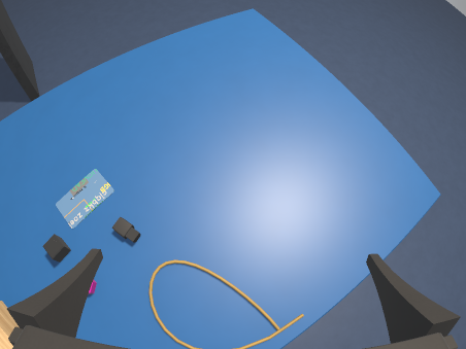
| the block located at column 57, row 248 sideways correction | 24 cm left |
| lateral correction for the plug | 15 cm left |
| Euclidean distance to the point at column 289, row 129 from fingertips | 39 cm |
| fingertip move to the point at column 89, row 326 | 19 cm left; 23 cm down; 11 cm forward |
